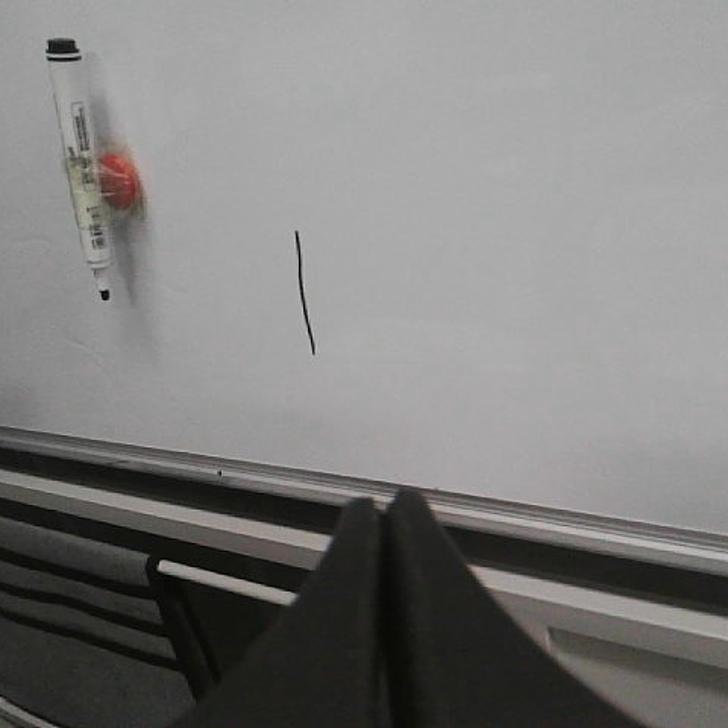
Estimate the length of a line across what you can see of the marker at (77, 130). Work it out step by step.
True size: about 14.2 cm
Endpoints: (61, 38), (107, 299)
Apparent size = sqrt((107 - 61)^2 + (299 - 38)^2) = 265 px
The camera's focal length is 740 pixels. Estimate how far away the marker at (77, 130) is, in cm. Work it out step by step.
Depth = focal length * true size / apparent size = 740 * 14.2 / 265 = 39.7 cm
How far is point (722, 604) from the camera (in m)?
0.35
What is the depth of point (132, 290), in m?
0.44
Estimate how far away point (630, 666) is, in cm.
38.5
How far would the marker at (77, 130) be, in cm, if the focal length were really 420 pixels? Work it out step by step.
Depth = focal length * true size / apparent size = 420 * 14.2 / 265 = 22.5 cm
